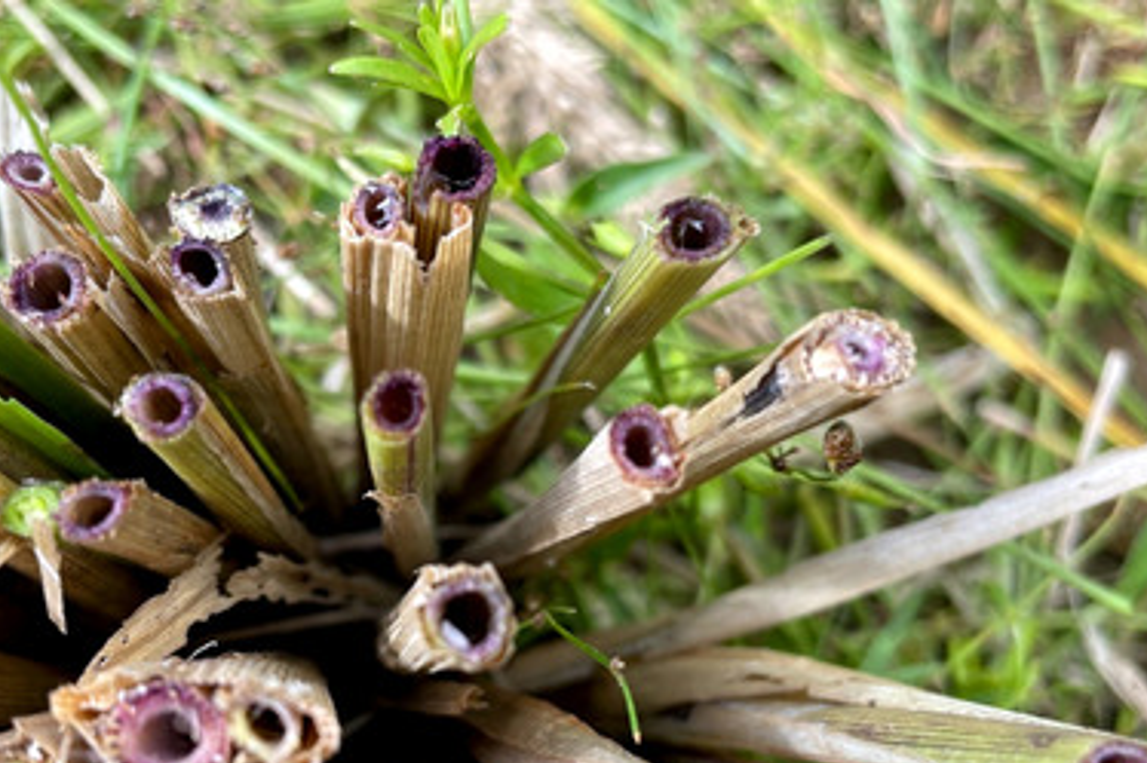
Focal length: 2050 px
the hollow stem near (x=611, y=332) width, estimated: 7 mm
